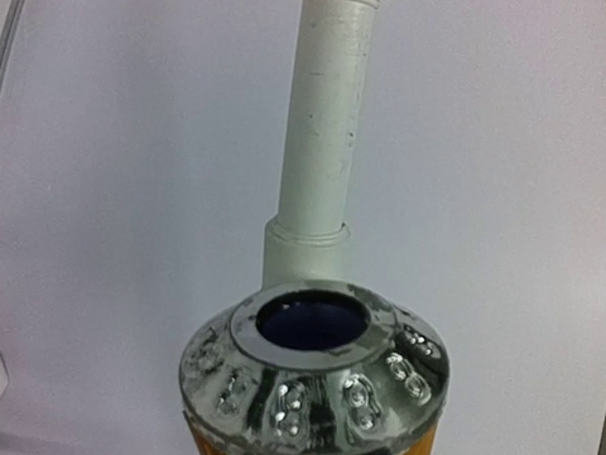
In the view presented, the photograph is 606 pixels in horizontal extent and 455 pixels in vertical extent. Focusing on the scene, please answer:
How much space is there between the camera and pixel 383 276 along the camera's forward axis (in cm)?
51.3

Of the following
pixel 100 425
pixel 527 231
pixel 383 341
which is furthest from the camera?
pixel 527 231

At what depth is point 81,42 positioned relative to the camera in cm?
49.4

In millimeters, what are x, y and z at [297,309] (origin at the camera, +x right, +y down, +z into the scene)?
(-1, 14, 74)

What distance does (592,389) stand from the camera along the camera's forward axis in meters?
0.533

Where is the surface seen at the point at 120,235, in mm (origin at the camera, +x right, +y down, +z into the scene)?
(-217, 9, 488)

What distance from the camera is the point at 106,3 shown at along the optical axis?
499 millimetres

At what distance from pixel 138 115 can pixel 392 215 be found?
0.333m

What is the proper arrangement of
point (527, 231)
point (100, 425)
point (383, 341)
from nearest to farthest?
point (383, 341) < point (100, 425) < point (527, 231)

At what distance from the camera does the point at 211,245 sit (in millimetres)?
497

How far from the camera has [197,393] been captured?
0.197 ft

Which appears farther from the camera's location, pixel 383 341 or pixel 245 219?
pixel 245 219

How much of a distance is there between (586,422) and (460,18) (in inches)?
25.17

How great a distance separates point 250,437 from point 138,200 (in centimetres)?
48.2

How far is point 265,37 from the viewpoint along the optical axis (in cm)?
51.6

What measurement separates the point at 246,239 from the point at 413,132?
245mm

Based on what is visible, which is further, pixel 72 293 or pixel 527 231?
pixel 527 231

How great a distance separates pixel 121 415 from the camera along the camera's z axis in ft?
1.562

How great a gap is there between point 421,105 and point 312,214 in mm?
423

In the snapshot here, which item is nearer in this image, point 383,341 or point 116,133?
point 383,341

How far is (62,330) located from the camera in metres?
0.475

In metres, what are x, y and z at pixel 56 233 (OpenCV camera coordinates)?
(-0.306, 0.005, 0.481)

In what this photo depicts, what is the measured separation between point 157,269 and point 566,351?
56.7 centimetres
